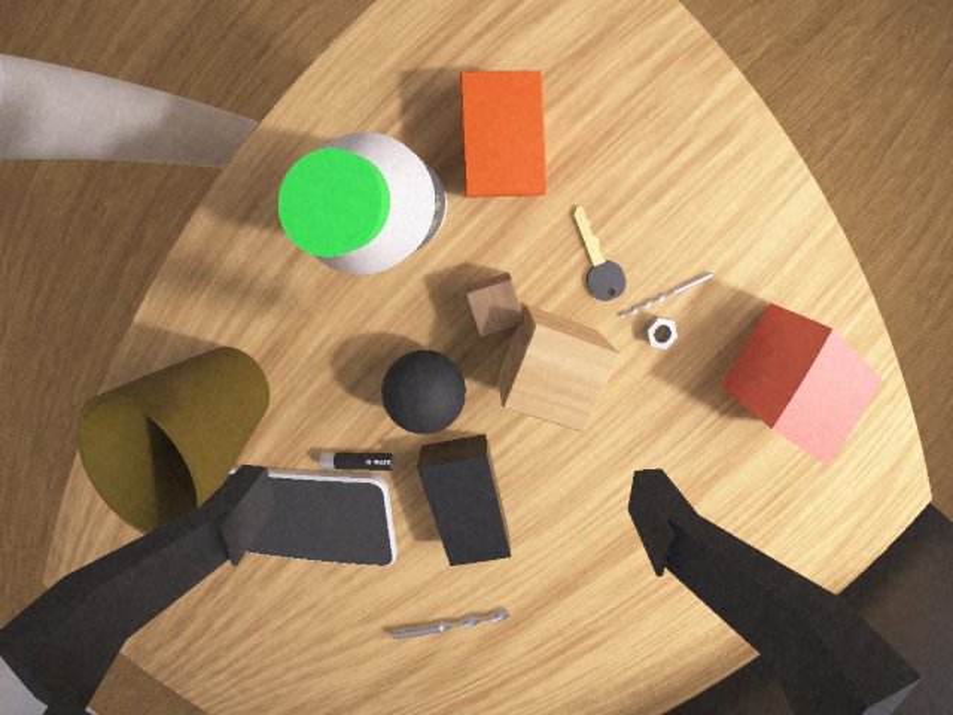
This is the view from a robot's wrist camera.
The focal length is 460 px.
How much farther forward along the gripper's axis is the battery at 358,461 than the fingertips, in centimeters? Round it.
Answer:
12cm
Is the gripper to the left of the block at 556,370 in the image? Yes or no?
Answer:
yes
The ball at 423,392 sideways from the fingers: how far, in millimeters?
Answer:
left by 17mm
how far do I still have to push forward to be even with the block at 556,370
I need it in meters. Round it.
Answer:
0.09m
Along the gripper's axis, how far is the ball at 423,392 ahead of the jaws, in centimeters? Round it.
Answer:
9cm
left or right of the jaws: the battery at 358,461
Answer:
left
